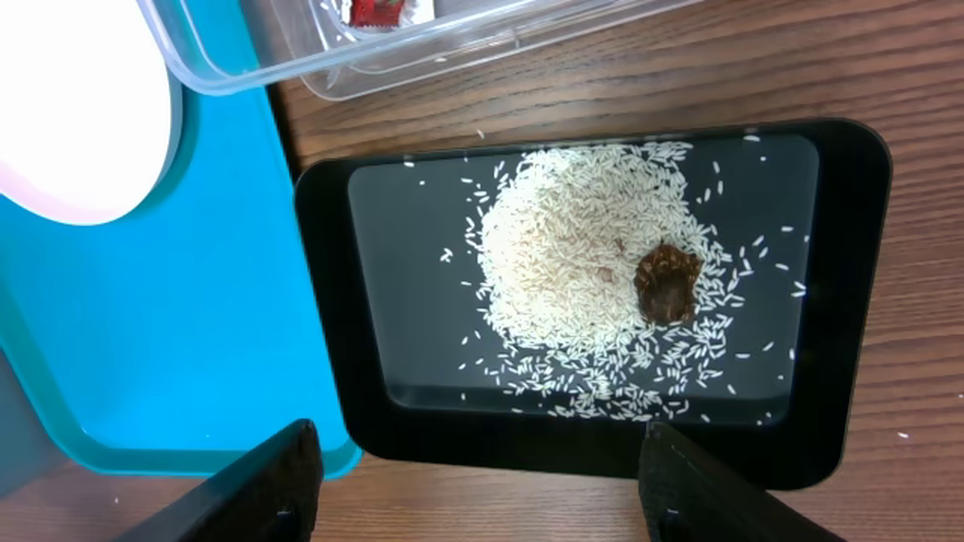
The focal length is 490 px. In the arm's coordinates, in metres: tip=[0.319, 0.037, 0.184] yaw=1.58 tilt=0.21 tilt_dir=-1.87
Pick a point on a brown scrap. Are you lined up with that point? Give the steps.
Brown scrap: pixel (668, 282)
Where the gripper would land: (549, 214)
Error right in the image ≈ 0.063 m
Error up in the image ≈ -0.028 m
Image right, in the arm's axes = (cos(yaw), sin(yaw)) = (cos(1.58), sin(1.58)) = (-0.009, 1.000)
Image up, in the arm's axes = (-sin(yaw), cos(yaw)) = (-1.000, -0.009)
Move = error right × image right + error up × image up = 0.063 × (-0.009, 1.000) + (-0.028) × (-1.000, -0.009) = (0.027, 0.063) m
Goal = tip + move = (0.319, 0.037) + (0.027, 0.063) = (0.346, 0.100) m
Distance to move = √(0.027² + 0.063²) = 0.069 m
Lined up (within 0.02 m)? 0.069 ≥ 0.02, so no
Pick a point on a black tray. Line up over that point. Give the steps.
Black tray: pixel (859, 301)
Where the gripper would land: (549, 214)
Error right in the image ≈ 0.140 m
Error up in the image ≈ -0.022 m
Image right, in the arm's axes = (cos(yaw), sin(yaw)) = (cos(1.58), sin(1.58)) = (-0.009, 1.000)
Image up, in the arm's axes = (-sin(yaw), cos(yaw)) = (-1.000, -0.009)
Move = error right × image right + error up × image up = 0.140 × (-0.009, 1.000) + (-0.022) × (-1.000, -0.009) = (0.021, 0.140) m
Goal = tip + move = (0.319, 0.037) + (0.021, 0.140) = (0.340, 0.177) m
Distance to move = √(0.021² + 0.140²) = 0.142 m
Already lined up (within 0.02 m)? 0.142 ≥ 0.02, so no
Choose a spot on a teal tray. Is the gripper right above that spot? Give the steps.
Teal tray: pixel (179, 301)
Where the gripper would land: (549, 214)
Error right in the image ≈ -0.259 m
Error up in the image ≈ -0.082 m
Image right, in the arm's axes = (cos(yaw), sin(yaw)) = (cos(1.58), sin(1.58)) = (-0.009, 1.000)
Image up, in the arm's axes = (-sin(yaw), cos(yaw)) = (-1.000, -0.009)
Move = error right × image right + error up × image up = -0.259 × (-0.009, 1.000) + (-0.082) × (-1.000, -0.009) = (0.084, -0.258) m
Goal = tip + move = (0.319, 0.037) + (0.084, -0.258) = (0.403, -0.221) m
Distance to move = √(0.084² + (-0.258)²) = 0.271 m
Lined up (within 0.02 m)? 0.271 ≥ 0.02, so no
